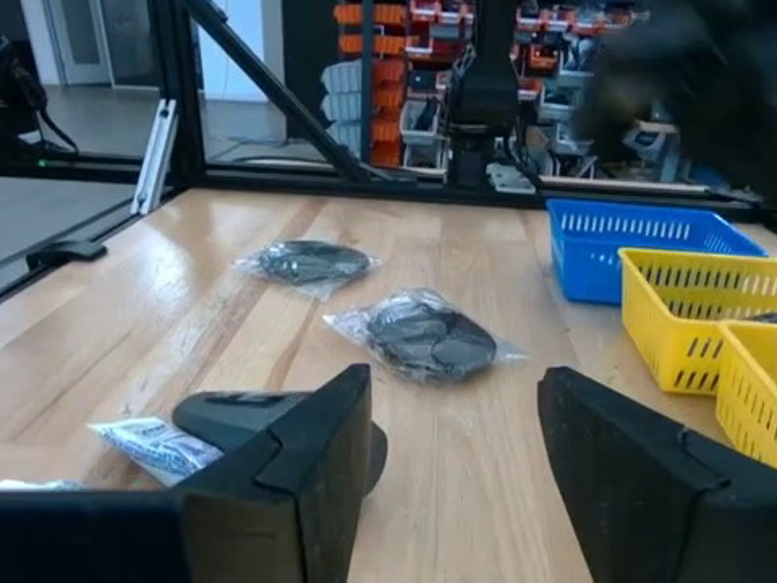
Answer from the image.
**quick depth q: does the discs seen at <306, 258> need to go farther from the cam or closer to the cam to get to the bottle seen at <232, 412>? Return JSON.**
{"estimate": "closer"}

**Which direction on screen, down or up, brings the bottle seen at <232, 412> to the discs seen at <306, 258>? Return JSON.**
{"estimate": "up"}

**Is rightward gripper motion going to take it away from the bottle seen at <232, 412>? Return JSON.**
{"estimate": true}

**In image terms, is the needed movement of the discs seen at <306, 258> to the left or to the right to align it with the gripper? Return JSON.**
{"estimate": "right"}

